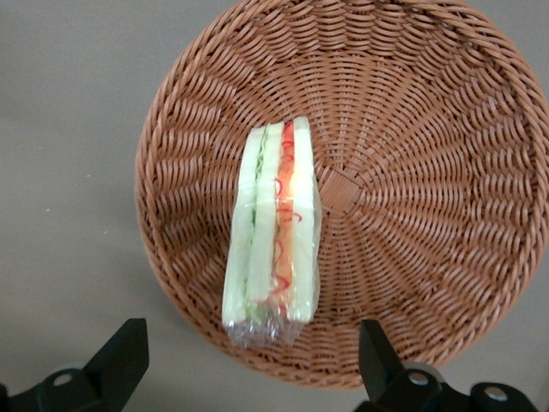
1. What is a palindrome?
It is a word or phrase that reads the same forwards and backwards, such as "level".
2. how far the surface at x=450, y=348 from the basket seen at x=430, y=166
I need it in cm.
Roughly 13.8 cm.
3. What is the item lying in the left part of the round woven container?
A wrapped sandwich
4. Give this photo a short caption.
Packaged sandwich in a wicker basket
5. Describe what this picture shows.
A sandwich in clear wrapping lies in a round brown wicker basket on a grey surface, with two black gripper fingers at the bottom edge.
